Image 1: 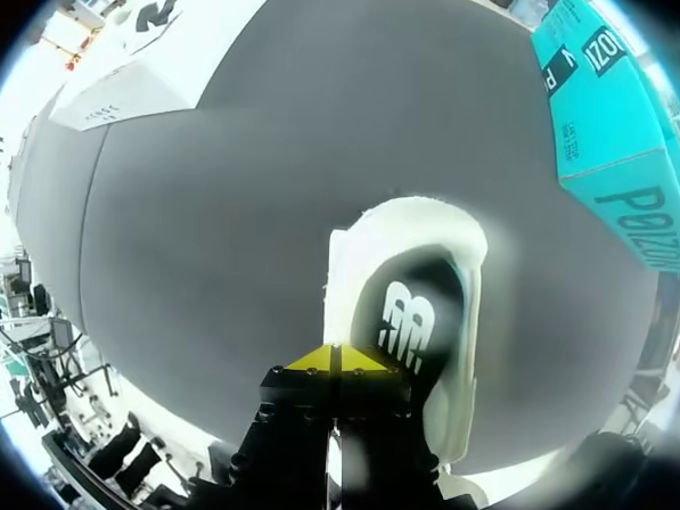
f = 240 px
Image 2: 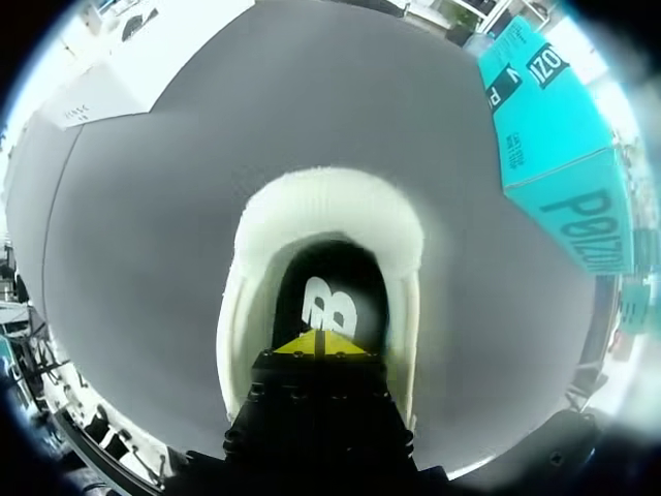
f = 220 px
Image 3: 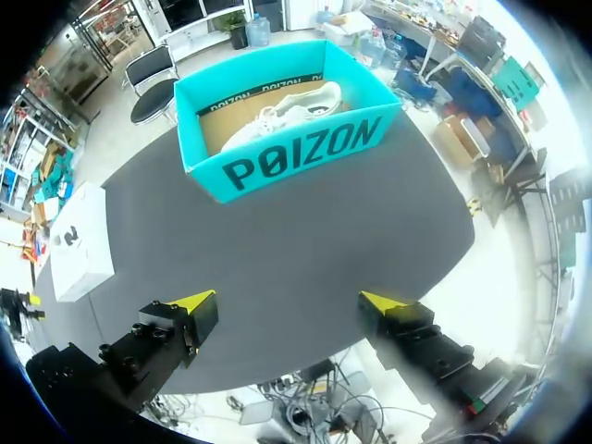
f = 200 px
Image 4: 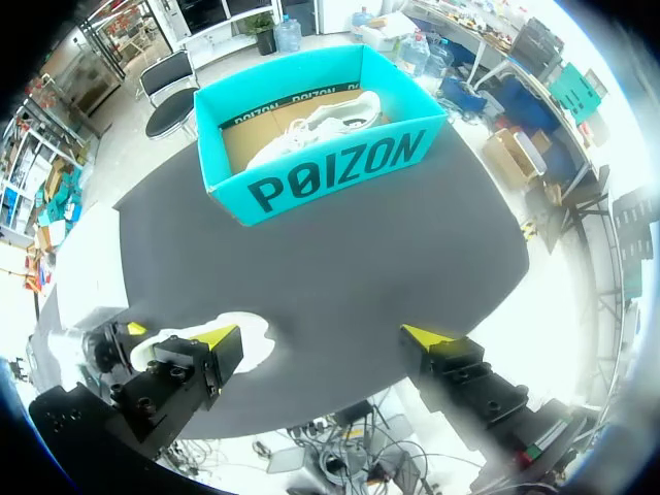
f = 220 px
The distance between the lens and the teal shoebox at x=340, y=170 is 34.5 cm.
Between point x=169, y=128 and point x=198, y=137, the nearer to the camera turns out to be point x=198, y=137.
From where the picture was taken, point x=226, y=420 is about 32.3 cm away.
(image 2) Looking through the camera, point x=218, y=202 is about 15.0 cm away.
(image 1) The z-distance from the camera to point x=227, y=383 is 19.9 cm.
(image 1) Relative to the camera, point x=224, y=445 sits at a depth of 20.5 cm.
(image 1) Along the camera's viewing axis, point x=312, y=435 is 5.5 cm out.
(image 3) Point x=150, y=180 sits 42.5 cm from the camera.
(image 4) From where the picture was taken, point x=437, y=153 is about 43.4 cm away.
